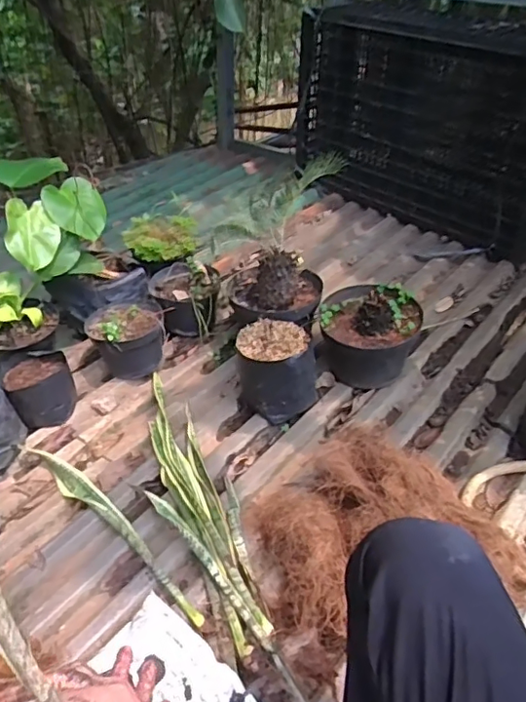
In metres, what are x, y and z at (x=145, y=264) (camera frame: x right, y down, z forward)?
(-0.289, -0.212, 1.366)

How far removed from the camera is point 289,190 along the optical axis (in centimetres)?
113.9

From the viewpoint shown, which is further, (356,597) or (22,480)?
(22,480)

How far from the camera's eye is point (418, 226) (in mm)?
1783

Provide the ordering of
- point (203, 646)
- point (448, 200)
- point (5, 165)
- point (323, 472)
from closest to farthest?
point (203, 646), point (323, 472), point (5, 165), point (448, 200)

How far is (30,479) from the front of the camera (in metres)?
1.06

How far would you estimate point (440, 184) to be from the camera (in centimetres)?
163.6

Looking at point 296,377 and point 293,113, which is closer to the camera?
point 296,377

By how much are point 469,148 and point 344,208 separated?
1.644 ft

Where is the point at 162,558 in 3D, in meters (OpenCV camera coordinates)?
(-0.165, 0.340, 0.910)

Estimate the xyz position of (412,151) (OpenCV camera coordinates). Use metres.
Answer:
(0.441, -0.588, 1.636)

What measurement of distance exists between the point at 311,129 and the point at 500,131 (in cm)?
65.6

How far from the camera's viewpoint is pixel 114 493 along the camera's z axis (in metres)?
1.02

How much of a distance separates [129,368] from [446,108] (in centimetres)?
111.0

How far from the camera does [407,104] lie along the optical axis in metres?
1.59

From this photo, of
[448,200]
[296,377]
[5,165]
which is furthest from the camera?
[448,200]

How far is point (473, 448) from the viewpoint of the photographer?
3.567 feet

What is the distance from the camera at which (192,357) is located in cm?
130.4

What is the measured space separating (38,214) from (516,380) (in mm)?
1095

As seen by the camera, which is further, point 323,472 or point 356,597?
point 323,472

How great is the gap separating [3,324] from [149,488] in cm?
47.5

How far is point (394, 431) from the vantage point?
1.13 metres

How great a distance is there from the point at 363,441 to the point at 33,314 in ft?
2.50
